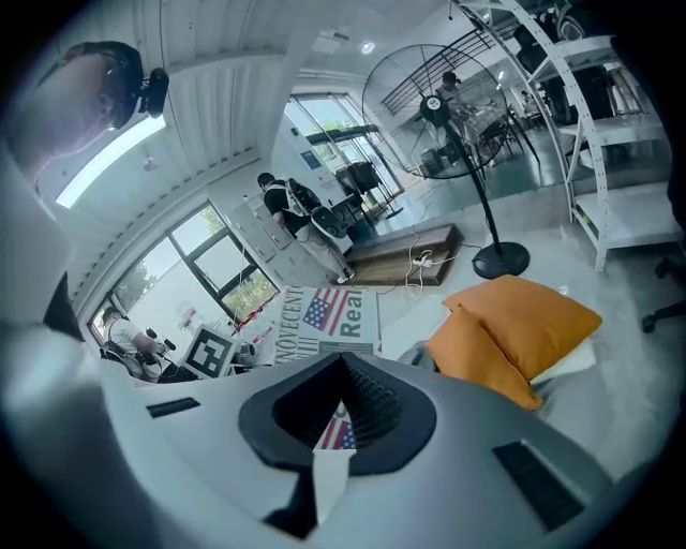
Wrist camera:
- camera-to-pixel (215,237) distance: 2.53 metres
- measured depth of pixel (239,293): 2.72 metres
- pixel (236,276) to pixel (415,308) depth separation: 1.87 metres
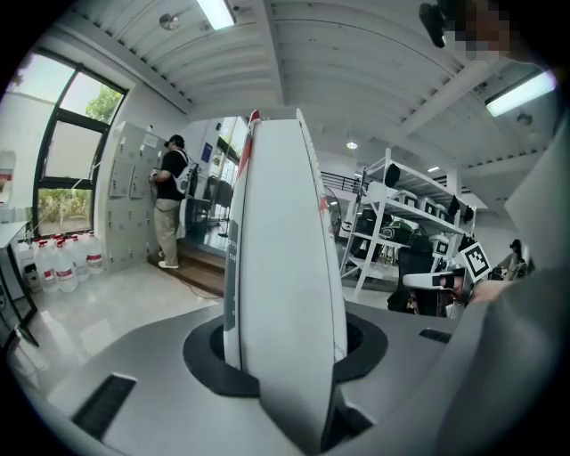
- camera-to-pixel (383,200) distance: 1.20 metres
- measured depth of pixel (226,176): 4.55 metres
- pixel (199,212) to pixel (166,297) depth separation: 1.98 metres
